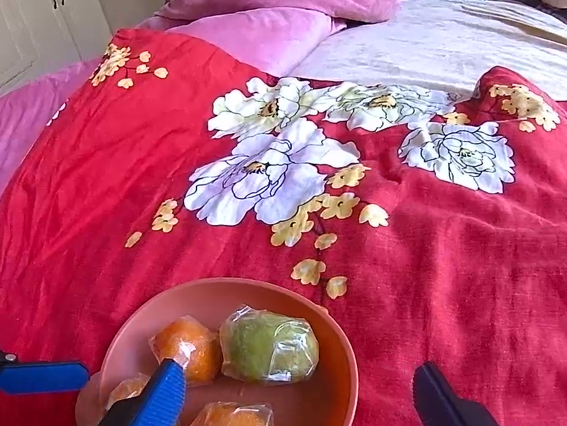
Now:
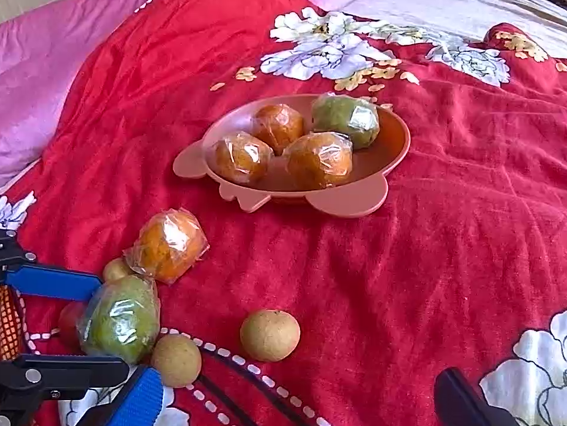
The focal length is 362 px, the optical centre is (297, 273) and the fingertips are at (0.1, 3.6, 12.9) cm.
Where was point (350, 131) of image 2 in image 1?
[268, 386]
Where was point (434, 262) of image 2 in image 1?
out of view
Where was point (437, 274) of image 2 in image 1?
out of view
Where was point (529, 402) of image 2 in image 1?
out of view
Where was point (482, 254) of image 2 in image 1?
out of view
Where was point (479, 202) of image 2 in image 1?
out of view
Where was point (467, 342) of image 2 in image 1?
out of view
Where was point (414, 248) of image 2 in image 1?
out of view
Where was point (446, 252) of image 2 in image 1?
out of view
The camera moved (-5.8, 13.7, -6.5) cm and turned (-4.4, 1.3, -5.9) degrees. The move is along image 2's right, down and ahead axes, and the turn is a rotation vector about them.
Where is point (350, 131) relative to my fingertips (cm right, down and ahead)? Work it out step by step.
In image 1: (268, 386)
Lens distortion: small
Without the rotation = (268, 386) rotated by (4.4, -1.3, 5.9) degrees = (251, 353)
Parallax in y = 353 - 131 = 222 px
Pixels from centre = 353 - 273 = 80 px
Depth = (focal length × move down - pixels from centre × move ahead) / parallax = (362 × 13.7 - 80 × (-6.5)) / 222 = (4959.4 - (-520)) / 222 = 5479.4 / 222 = 24.7 cm
Right of the camera ≈ 3.8 cm
Down from the camera ≈ -10.3 cm
From the fingertips = (right, down, depth) - fingertips = (3.8, -10.3, 24.7) - (0.1, 3.6, 12.9) = (3.7, -13.9, 11.8) cm
Would the fingertips close on that exact spot? no
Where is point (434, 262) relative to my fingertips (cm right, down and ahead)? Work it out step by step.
In image 1: out of view, so can't triangulate
Estimated depth ≈ 17.2 cm
Right of the camera ≈ 6.8 cm
Down from the camera ≈ -0.6 cm
From the fingertips = (right, down, depth) - fingertips = (6.8, -0.6, 17.2) - (0.1, 3.6, 12.9) = (6.7, -4.2, 4.3) cm
Would the fingertips close on that exact spot? no
